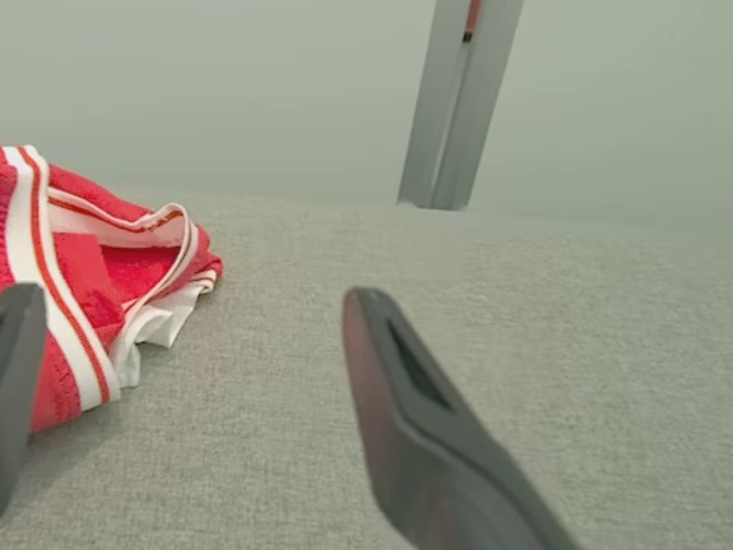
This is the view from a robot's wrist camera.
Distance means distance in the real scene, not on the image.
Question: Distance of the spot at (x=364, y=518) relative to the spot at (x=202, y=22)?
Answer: 0.581 metres.

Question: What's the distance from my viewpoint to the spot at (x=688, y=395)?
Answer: 0.355 metres.

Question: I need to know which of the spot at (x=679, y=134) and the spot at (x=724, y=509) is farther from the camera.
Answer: The spot at (x=679, y=134).

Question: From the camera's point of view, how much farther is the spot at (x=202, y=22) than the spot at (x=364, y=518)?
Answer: 0.450 metres.

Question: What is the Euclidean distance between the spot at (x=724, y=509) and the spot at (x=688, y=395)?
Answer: 0.065 metres.

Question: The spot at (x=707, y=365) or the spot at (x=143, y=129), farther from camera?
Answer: The spot at (x=143, y=129).

